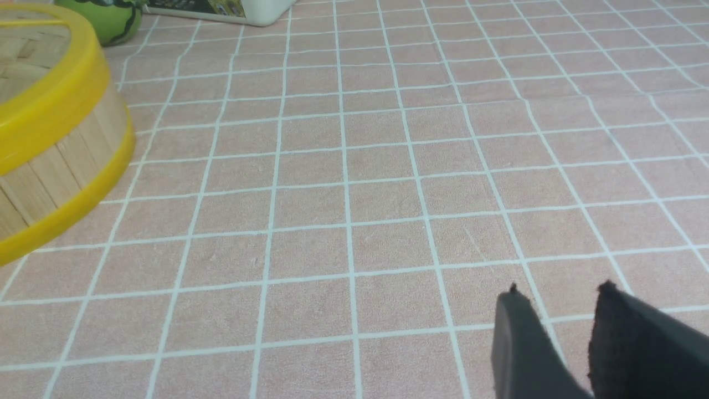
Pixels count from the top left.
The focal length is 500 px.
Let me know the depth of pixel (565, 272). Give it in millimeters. That's 281 mm.
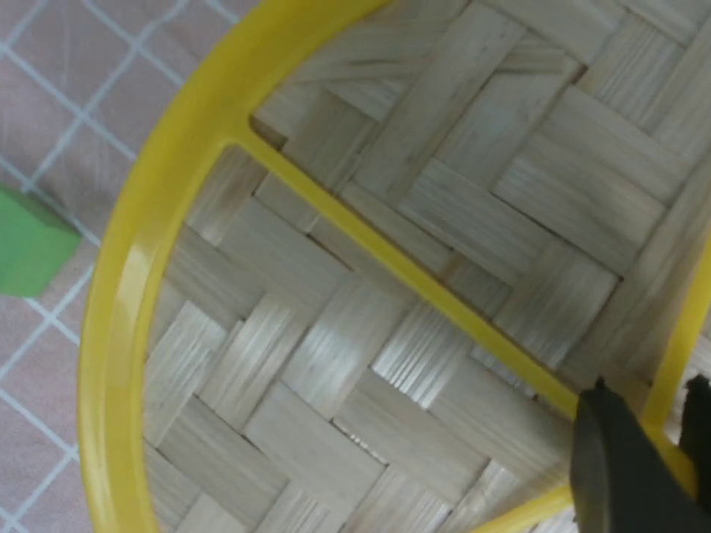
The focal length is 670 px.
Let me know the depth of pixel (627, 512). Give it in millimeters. That's 83 mm.
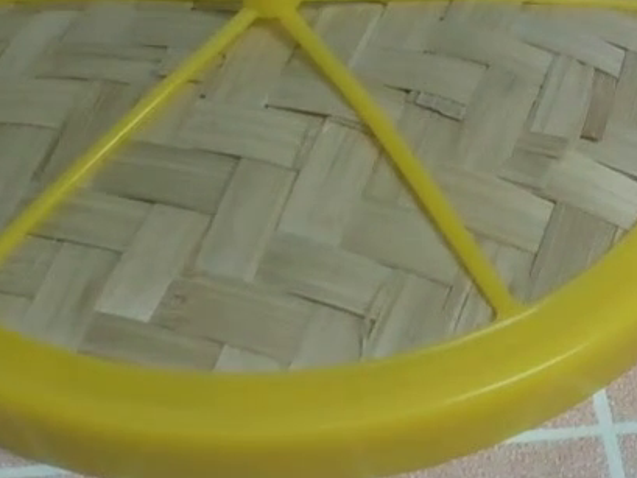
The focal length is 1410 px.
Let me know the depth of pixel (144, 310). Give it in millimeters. That's 291 mm.
